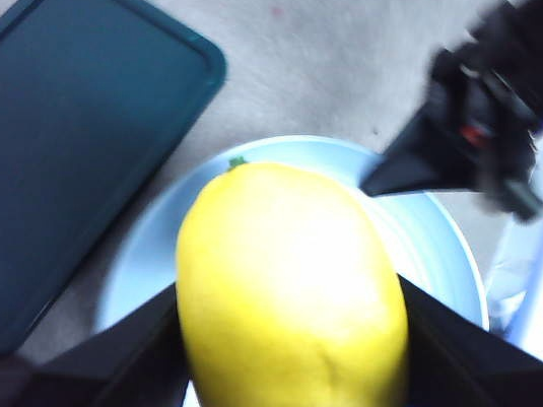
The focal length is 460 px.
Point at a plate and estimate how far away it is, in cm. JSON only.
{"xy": [424, 239], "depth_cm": 33.0}
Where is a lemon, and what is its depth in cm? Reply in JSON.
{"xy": [291, 310], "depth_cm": 8.4}
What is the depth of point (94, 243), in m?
0.316
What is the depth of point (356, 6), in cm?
41.2
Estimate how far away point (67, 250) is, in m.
0.312
